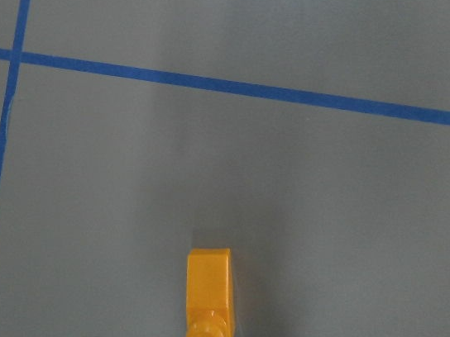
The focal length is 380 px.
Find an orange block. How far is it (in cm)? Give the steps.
Position in the image: (208, 280)
Endpoints: (186, 293), (232, 293)
Apparent size = 232 - 186 = 46 px
Real size ≈ 3.3 cm
Distance = focal length × real size / apparent size = 380 × 3.3 / 46 = 27.3 cm
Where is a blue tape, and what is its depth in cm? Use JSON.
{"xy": [16, 54], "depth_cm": 34.1}
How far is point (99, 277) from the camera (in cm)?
32.5
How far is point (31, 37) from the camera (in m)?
0.338
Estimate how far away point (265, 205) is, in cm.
30.0
